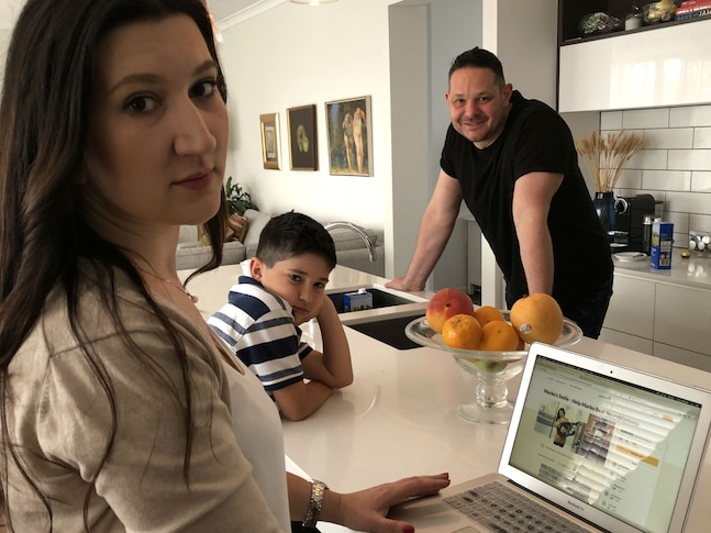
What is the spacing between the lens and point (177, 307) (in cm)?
64

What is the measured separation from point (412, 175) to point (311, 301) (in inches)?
126

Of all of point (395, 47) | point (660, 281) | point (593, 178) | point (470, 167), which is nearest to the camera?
point (470, 167)

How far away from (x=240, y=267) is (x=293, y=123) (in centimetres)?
272

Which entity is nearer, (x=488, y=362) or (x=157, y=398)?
(x=157, y=398)

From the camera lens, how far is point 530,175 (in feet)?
6.60

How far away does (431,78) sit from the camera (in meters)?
5.42

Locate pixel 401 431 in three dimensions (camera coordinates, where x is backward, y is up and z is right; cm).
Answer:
(-131, -31, 9)

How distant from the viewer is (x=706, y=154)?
10.4 ft

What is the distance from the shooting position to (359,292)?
248cm

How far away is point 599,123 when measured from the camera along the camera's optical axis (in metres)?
3.64

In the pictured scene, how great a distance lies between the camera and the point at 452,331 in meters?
1.28

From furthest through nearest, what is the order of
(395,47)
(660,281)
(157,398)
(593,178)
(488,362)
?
(395,47), (593,178), (660,281), (488,362), (157,398)

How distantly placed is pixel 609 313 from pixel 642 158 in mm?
865

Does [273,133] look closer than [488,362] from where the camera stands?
No

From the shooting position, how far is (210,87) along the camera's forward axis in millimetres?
659

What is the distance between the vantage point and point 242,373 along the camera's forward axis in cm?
75

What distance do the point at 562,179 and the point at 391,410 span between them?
1.00 meters

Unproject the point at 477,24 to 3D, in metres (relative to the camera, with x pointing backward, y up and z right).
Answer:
(-5.52, 1.93, 0.97)

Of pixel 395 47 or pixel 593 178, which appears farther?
pixel 395 47

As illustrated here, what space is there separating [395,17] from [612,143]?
1606mm

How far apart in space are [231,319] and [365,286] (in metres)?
1.26

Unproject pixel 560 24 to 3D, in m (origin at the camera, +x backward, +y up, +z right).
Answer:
(-3.48, 1.21, 1.03)
